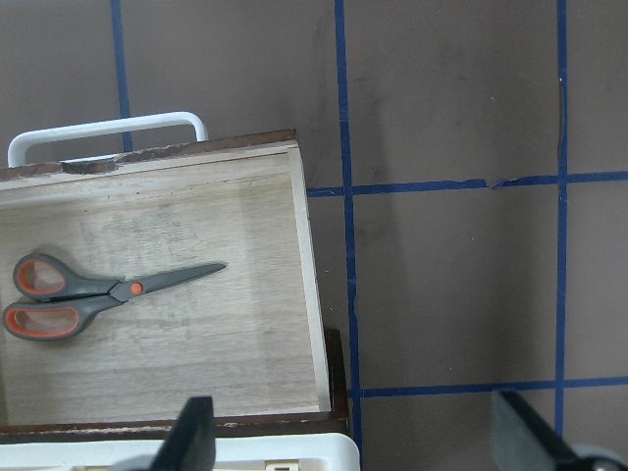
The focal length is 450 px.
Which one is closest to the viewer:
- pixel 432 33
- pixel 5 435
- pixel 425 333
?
pixel 5 435

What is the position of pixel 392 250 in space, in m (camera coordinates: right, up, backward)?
(0.083, -0.021, -0.517)

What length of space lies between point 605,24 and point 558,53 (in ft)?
0.192

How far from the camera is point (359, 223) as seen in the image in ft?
1.687

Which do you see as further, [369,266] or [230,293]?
[369,266]

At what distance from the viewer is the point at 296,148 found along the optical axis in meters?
0.357

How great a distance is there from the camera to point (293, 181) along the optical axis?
365mm

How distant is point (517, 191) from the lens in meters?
0.507

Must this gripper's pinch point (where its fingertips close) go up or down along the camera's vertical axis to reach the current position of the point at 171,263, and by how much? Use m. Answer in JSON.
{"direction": "up", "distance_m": 0.032}

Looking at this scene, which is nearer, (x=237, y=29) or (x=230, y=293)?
(x=230, y=293)

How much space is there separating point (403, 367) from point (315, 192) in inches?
9.01

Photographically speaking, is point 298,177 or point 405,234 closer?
point 298,177

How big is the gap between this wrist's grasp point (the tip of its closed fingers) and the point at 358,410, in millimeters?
410

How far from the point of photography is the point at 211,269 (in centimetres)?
40.1

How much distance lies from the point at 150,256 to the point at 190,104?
0.191m

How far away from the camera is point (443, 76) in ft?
1.623

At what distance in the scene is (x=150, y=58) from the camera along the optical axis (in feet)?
1.635

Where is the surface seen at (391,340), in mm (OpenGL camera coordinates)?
(83, -125, -529)

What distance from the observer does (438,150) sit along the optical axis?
50.4 cm

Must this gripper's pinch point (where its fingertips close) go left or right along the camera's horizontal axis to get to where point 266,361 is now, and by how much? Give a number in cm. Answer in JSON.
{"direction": "left", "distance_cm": 5.8}

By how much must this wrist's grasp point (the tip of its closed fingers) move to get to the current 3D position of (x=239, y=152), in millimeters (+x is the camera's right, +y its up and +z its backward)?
(-73, 122, -192)

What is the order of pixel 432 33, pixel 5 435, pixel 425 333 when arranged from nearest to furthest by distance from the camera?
pixel 5 435
pixel 432 33
pixel 425 333

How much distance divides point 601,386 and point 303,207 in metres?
0.431

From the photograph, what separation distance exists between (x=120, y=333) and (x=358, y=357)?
26.3 cm

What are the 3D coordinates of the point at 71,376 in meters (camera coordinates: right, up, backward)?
(-0.224, -0.130, -0.407)

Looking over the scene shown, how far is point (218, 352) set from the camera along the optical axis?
1.317ft

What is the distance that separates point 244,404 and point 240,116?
301 mm
